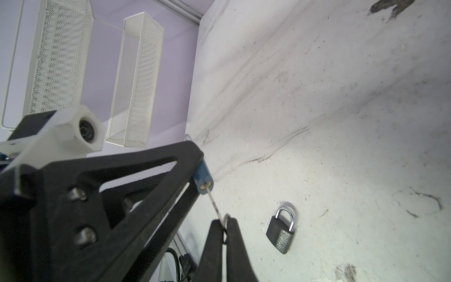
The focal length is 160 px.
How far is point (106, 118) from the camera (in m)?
0.481
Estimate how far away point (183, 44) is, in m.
0.614
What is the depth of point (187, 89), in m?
0.626
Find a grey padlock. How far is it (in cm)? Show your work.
Pixel: (280, 234)
Edge pixels: (269, 224), (294, 233)
Apparent size = sqrt((294 - 269)^2 + (233 - 224)^2) = 27 px
Physical size: about 3.3 cm
Distance from the camera = focal length * physical size / apparent size = 160 * 3.3 / 27 = 19.6 cm
